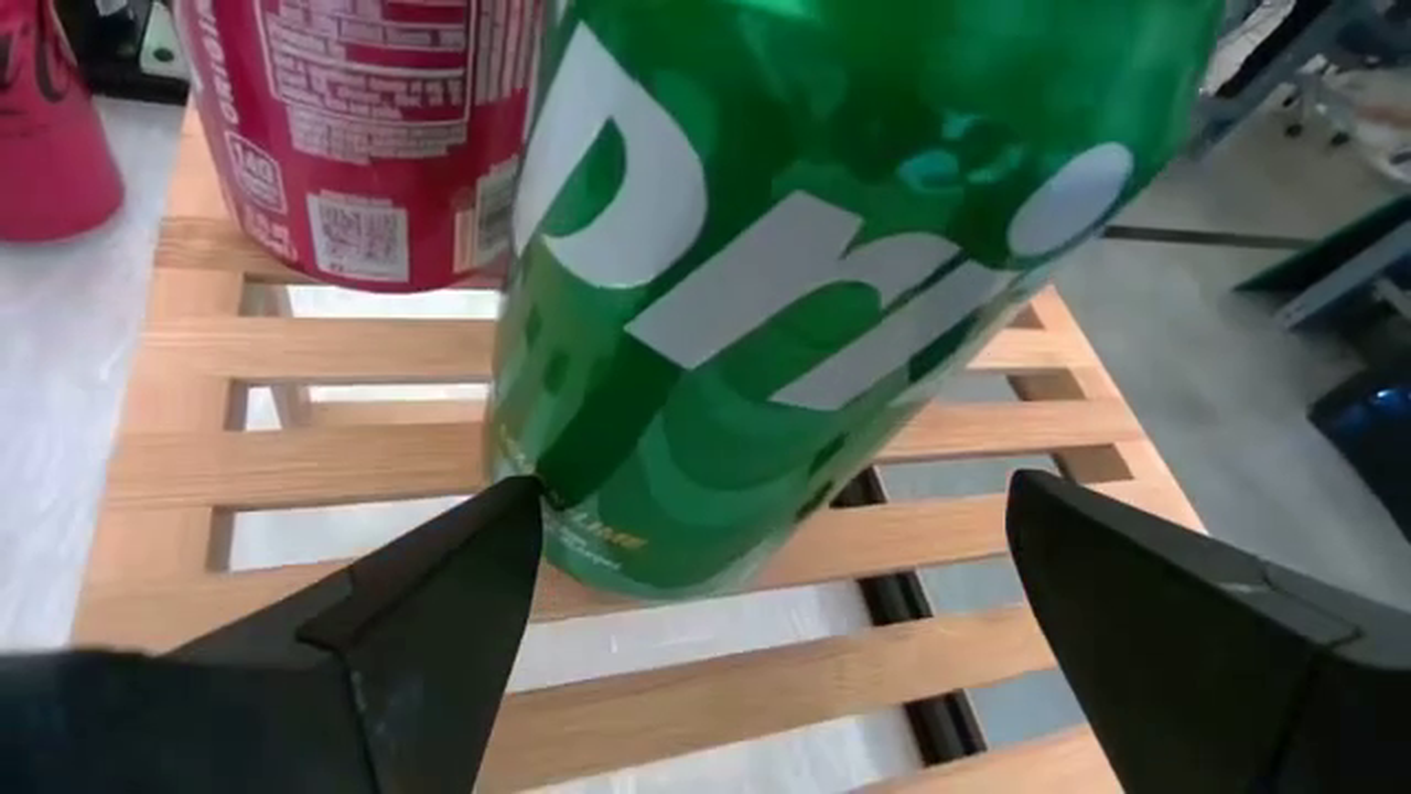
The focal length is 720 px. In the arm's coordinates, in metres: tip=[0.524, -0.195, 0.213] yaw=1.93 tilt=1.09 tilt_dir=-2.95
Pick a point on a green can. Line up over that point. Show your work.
Green can: pixel (838, 263)
Going straight down, the gripper lands at: (772, 518)
Offset right in the picture ≈ -0.014 m (as if seen from straight overhead; perspective puts the point's pixel right of the landing spot)
Offset up in the picture ≈ -0.004 m
Picture right, in the arm's axes = (cos(yaw), sin(yaw)) = (cos(1.93), sin(1.93)) = (-0.352, 0.936)
Picture up, in the arm's axes = (-sin(yaw), cos(yaw)) = (-0.936, -0.352)
Move = offset right × picture right + offset up × picture up = -0.014 × (-0.352, 0.936) + (-0.004) × (-0.936, -0.352) = (0.009, -0.012) m
Target = tip + move = (0.524, -0.195) + (0.009, -0.012) = (0.533, -0.207) m
Length of the move = √(0.009² + (-0.012)²) = 0.015 m
Lined up already (within 0.02 m)? 0.015 < 0.02, so yes
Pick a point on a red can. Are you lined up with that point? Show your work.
Red can: pixel (362, 133)
Going straight down, the gripper lands at: (772, 518)
Offset right in the picture ≈ -0.074 m
Offset up in the picture ≈ 0.051 m
Picture right, in the arm's axes = (cos(yaw), sin(yaw)) = (cos(1.93), sin(1.93)) = (-0.352, 0.936)
Picture up, in the arm's axes = (-sin(yaw), cos(yaw)) = (-0.936, -0.352)
Move = offset right × picture right + offset up × picture up = -0.074 × (-0.352, 0.936) + 0.051 × (-0.936, -0.352) = (-0.022, -0.087) m
Target = tip + move = (0.524, -0.195) + (-0.022, -0.087) = (0.502, -0.282) m
Length of the move = √((-0.022)² + (-0.087)²) = 0.090 m
Lined up (within 0.02 m)? 0.090 ≥ 0.02, so no
